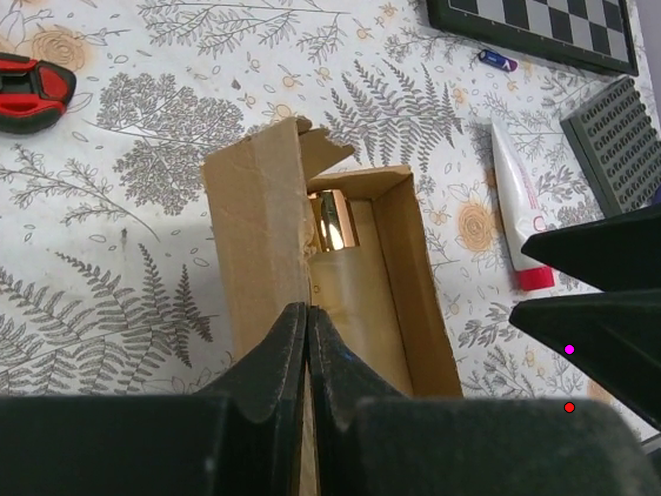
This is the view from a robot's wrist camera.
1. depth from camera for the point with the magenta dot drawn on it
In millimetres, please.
216mm
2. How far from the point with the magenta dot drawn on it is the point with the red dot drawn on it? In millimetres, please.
208mm
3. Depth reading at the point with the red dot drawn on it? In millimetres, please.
34mm
